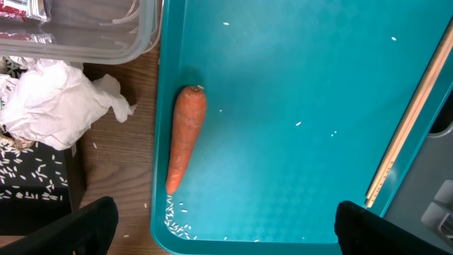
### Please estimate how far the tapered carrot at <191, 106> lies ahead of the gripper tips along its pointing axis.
124 mm.

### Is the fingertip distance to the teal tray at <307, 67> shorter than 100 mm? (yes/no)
No.

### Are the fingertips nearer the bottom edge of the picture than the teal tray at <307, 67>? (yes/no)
Yes.

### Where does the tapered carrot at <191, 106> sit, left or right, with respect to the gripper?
Left.

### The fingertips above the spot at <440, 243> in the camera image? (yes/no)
Yes.

